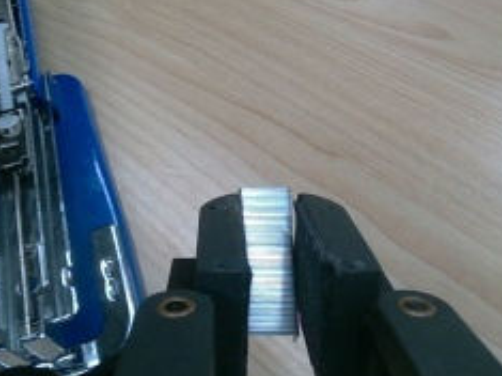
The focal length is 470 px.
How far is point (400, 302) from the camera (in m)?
0.07
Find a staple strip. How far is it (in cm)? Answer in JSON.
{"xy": [270, 265], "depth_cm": 9.3}
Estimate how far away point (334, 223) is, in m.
0.09
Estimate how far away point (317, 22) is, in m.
0.23
